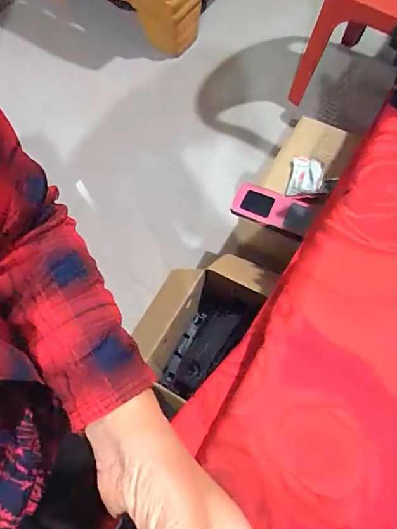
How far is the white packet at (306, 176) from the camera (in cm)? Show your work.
Opposite edges: (304, 157), (304, 195)
Real size ~ 7.8 cm
Apparent size = 195 - 157 = 38 px
Focal length ~ 390 px
Distance from the camera = focal length * real size / apparent size = 390 * 7.8 / 38 = 80.1 cm
